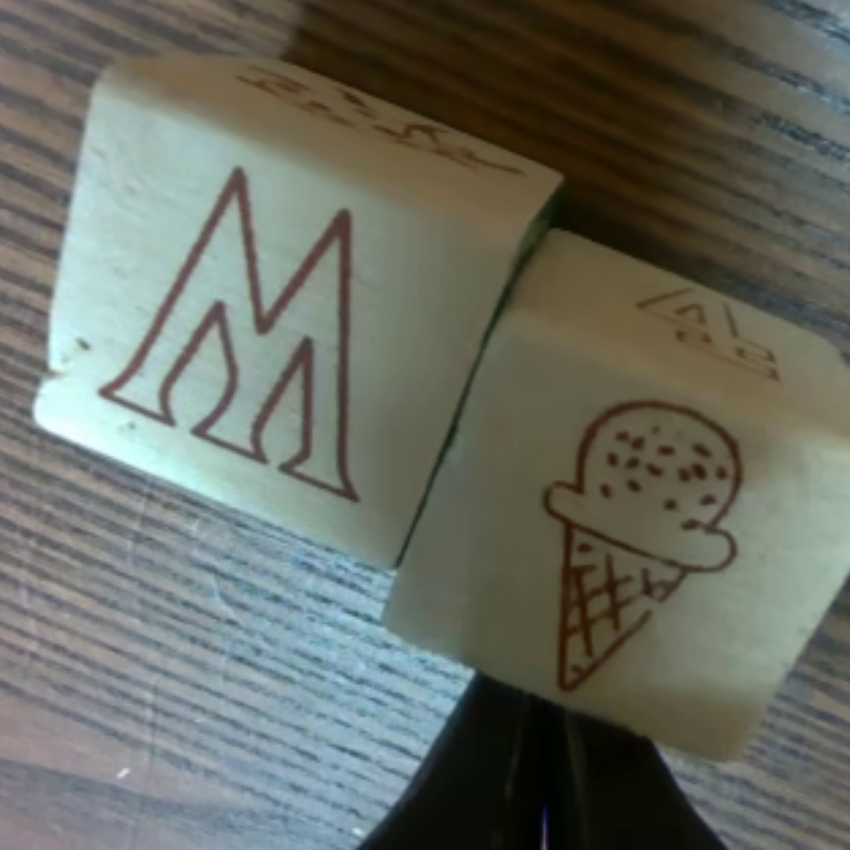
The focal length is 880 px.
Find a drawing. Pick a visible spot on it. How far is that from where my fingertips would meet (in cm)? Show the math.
Where the fingertips would meet: at (539, 680), depth ~ 9.5 cm
Drawing: at (653, 484), depth ~ 6.1 cm
Forward = object depth - fingertip depth = 6.1 - 9.5 = -3.4 cm
Right of the fingertips ~ 0.8 cm
Down from the fingertips ~ -2.6 cm
Straight-line distance = sqrt(forward**2 + right**2 + down**2) = sqrt((-3.4)**2 + 0.8**2 + (-2.6)**2) = 4.4 cm
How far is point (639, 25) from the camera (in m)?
0.080
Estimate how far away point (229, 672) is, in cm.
11.1
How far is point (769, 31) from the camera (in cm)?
7.9
